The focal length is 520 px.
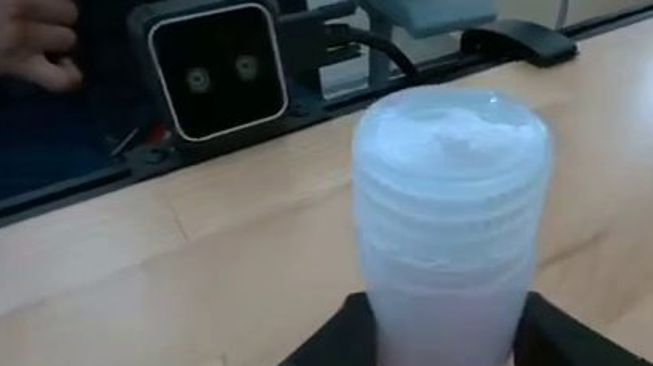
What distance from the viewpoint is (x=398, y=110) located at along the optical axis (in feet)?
0.301

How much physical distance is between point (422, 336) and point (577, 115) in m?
0.159

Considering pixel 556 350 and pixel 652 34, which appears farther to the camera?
pixel 652 34

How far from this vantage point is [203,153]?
0.665 ft

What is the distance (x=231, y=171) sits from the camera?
0.652ft

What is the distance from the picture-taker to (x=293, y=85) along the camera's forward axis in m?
0.219

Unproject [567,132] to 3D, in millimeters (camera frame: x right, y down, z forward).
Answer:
(96, -20, 198)

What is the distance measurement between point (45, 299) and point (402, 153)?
0.397ft

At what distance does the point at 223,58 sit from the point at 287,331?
0.103m

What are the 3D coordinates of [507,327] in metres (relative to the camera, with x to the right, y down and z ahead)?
(0.033, 0.027, 0.091)

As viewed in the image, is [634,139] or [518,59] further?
[518,59]

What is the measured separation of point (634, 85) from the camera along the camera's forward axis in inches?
8.96

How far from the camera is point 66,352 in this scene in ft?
0.444

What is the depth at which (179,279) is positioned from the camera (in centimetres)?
15.3

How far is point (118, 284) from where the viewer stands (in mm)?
155

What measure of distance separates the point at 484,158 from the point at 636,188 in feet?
0.390

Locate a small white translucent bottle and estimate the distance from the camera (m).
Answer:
(448, 255), 0.079 m

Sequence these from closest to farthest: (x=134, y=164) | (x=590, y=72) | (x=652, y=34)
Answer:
(x=134, y=164), (x=590, y=72), (x=652, y=34)
